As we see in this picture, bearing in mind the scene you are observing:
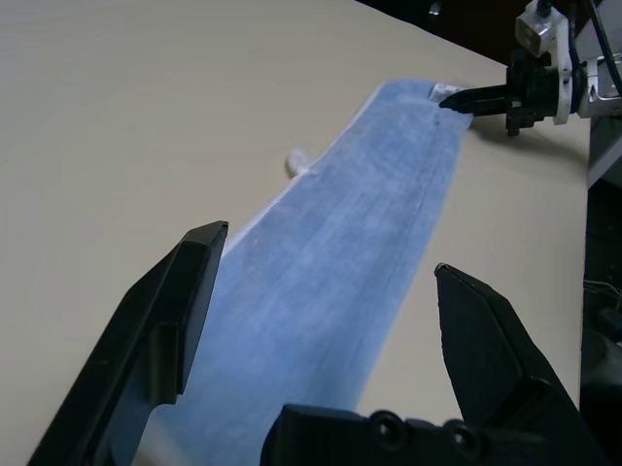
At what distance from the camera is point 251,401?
19.1 centimetres

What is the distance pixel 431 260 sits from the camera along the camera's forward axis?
27.4cm

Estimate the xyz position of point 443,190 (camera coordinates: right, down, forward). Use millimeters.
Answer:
(114, -38, 329)

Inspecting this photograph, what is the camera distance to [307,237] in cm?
26.8

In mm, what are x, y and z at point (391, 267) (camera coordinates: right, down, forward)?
(55, 22, 266)

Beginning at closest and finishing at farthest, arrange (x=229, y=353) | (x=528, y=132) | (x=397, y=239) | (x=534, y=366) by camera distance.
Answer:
(x=534, y=366)
(x=229, y=353)
(x=397, y=239)
(x=528, y=132)

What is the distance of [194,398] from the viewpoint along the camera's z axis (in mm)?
187

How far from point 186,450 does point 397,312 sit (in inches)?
5.50

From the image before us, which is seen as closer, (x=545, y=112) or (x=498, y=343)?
(x=498, y=343)

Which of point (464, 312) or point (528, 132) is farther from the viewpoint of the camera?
point (528, 132)

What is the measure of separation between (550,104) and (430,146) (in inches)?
4.87

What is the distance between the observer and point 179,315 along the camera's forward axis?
3.05 inches

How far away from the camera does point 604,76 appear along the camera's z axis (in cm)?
35.4

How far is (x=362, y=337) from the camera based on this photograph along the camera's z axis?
0.227 meters

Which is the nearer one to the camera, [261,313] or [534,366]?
[534,366]

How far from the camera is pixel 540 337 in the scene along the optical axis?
0.237m

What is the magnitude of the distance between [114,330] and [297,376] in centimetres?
14.5

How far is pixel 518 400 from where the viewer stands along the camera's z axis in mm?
81

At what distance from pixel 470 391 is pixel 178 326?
73 millimetres

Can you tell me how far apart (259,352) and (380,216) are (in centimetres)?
14.3

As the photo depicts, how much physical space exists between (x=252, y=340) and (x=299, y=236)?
3.29 inches

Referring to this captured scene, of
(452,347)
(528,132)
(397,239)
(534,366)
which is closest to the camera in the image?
(534,366)

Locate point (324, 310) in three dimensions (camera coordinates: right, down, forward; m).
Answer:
(0.008, 0.045, 0.233)
